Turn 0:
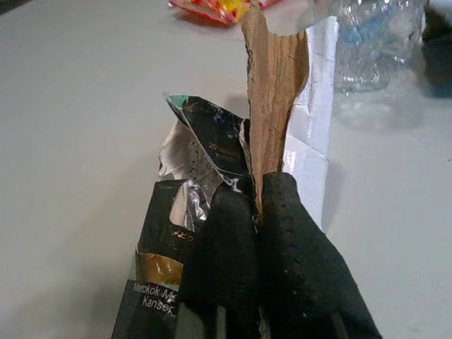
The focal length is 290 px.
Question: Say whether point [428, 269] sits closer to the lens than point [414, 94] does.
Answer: Yes

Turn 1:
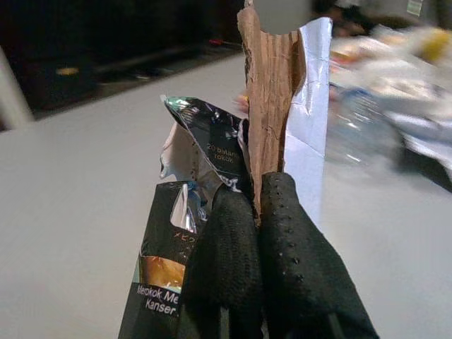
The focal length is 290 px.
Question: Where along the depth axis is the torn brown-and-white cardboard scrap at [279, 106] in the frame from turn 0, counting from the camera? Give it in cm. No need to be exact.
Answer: About 12 centimeters

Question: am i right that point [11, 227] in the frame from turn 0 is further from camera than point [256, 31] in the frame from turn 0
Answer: Yes

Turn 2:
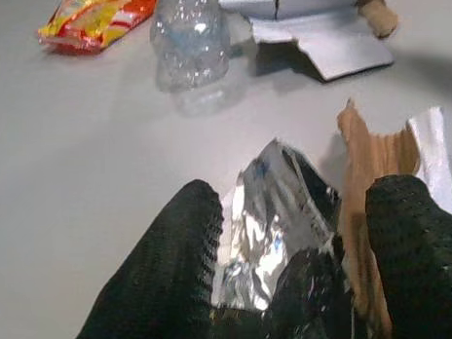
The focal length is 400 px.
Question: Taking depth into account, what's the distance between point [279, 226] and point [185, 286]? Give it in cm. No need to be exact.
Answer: About 7 centimeters

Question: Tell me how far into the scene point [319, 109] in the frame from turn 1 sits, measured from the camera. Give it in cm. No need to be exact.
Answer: About 13 centimeters

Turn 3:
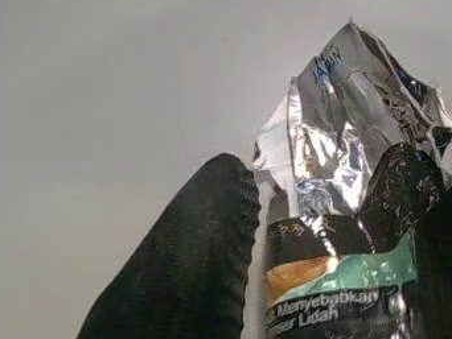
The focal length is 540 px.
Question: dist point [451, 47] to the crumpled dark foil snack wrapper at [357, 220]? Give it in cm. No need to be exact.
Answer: About 13 centimeters

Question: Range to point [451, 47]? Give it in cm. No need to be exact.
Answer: About 20 centimeters

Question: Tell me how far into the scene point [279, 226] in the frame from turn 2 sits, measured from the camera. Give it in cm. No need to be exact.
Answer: About 13 centimeters

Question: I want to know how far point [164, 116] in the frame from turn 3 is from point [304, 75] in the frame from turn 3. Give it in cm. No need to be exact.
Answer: About 11 centimeters

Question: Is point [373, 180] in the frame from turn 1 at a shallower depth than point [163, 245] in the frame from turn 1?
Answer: No

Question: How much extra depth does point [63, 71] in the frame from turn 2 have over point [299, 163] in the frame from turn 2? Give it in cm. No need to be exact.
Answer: About 24 centimeters

